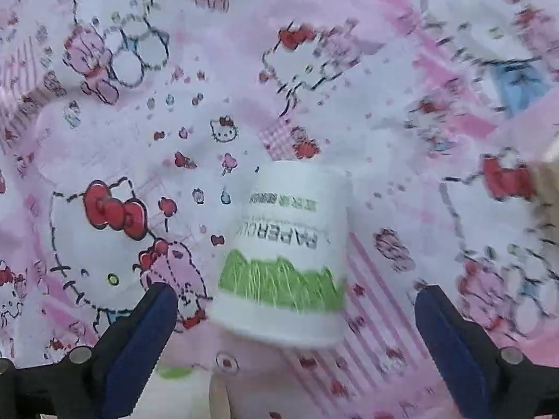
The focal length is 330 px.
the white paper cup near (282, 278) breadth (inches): 2
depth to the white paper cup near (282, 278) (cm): 13
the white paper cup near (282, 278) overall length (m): 0.08
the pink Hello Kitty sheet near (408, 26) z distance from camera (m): 0.19
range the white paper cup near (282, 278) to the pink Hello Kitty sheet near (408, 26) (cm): 18
